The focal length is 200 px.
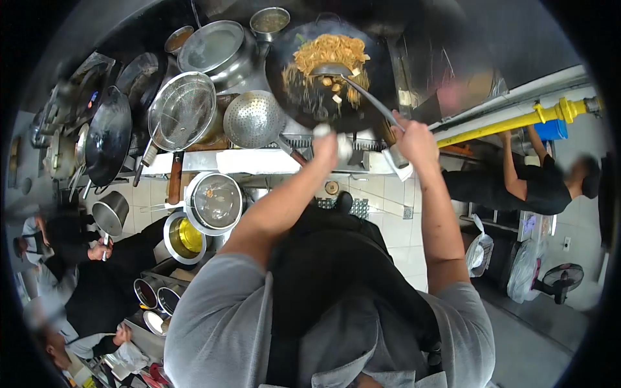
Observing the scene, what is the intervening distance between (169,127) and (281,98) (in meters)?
0.402

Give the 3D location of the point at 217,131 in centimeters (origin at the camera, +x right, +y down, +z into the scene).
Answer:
(-33.7, -25.3, 62.9)

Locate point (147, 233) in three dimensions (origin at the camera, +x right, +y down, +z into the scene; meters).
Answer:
(-1.033, 0.199, 0.926)

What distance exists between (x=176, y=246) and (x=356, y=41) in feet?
3.728

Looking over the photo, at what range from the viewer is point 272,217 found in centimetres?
39.9

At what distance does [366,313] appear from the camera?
0.217m

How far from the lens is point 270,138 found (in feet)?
2.316

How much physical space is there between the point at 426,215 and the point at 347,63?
22.02 inches

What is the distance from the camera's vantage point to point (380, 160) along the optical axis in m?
0.699

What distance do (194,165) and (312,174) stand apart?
0.497m

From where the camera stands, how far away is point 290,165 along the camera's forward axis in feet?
2.364

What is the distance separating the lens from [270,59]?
543 mm

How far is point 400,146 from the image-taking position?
0.378 meters

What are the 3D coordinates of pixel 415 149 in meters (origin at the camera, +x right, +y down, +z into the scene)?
(0.206, -0.103, 0.346)

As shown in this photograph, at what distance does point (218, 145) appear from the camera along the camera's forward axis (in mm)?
717

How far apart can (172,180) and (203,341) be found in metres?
0.494

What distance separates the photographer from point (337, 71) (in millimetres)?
504
